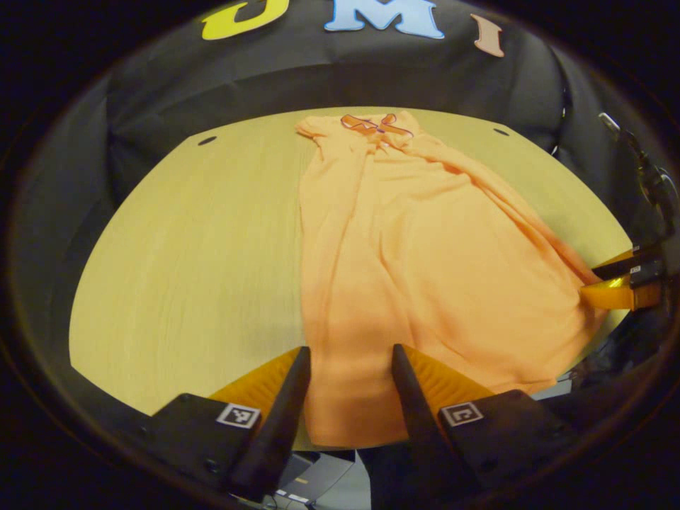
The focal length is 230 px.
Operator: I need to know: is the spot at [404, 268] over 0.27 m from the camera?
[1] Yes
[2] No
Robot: 2
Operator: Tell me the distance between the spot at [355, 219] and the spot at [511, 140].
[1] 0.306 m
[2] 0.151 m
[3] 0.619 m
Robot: 3
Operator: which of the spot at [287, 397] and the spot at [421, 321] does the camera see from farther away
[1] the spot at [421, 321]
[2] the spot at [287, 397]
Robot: 1
